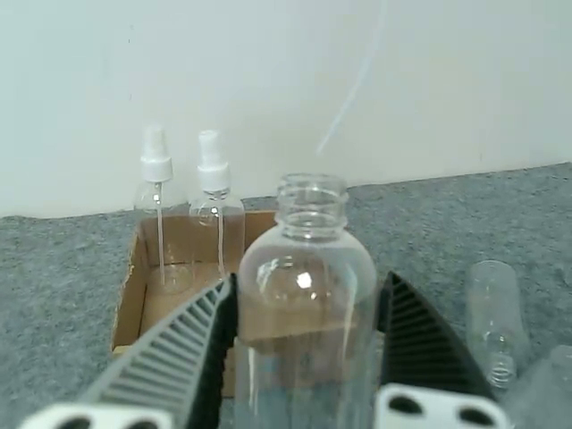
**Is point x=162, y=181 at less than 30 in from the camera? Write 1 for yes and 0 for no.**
1

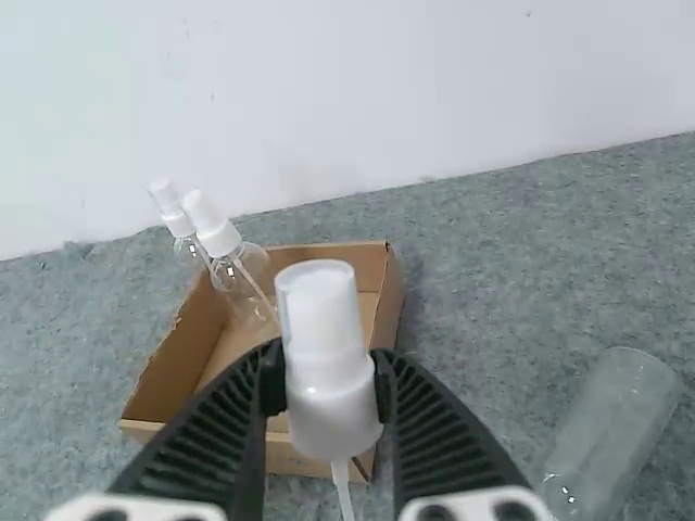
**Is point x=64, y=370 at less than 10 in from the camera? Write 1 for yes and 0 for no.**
0

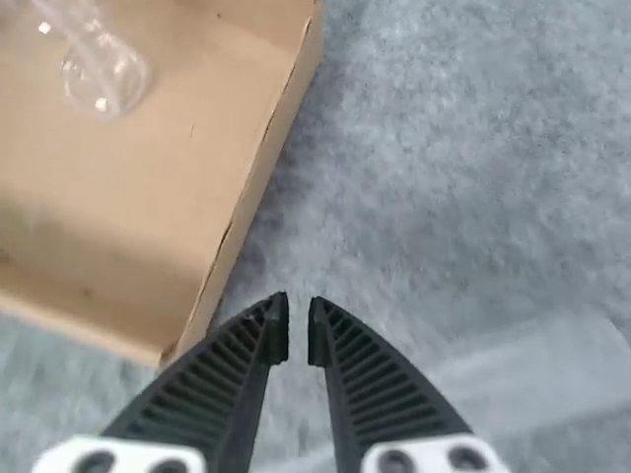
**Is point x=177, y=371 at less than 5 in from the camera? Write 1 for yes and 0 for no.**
1

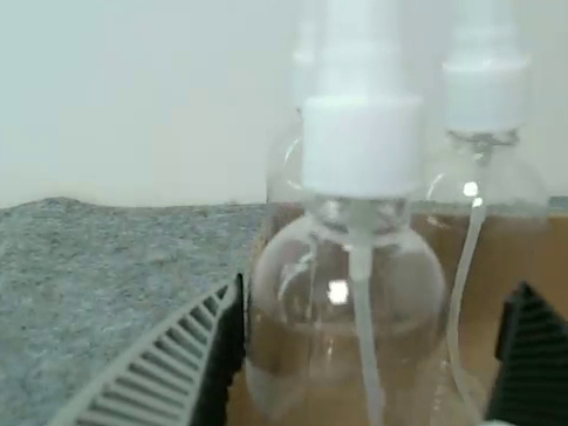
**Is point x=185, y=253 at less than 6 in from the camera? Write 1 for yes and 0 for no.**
0

